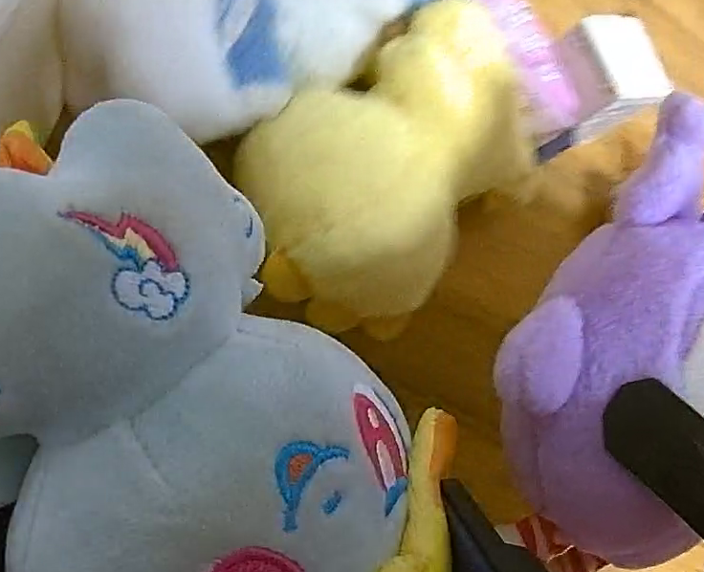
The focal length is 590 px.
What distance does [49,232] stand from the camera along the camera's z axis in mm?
77

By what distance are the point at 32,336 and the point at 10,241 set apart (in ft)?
0.047

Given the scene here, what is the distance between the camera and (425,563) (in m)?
0.088

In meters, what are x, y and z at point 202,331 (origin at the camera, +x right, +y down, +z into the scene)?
(-0.023, 0.007, 0.087)

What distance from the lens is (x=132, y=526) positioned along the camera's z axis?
0.074m

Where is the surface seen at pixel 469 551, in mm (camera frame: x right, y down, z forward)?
(21, 43, 90)

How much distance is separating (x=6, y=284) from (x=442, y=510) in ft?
0.270

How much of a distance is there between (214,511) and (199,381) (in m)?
0.020

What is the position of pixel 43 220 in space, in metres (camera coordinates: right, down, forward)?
(-0.044, -0.010, 0.077)

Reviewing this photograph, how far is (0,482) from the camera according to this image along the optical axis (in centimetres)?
8.1

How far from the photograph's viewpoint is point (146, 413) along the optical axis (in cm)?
8.1

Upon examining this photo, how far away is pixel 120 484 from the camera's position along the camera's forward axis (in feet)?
0.249

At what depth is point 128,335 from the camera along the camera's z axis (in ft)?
0.263

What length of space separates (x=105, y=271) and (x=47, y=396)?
0.021 m

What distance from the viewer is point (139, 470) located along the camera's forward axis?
7.7 centimetres

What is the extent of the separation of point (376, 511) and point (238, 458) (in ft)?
0.084

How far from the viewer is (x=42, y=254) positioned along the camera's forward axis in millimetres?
76
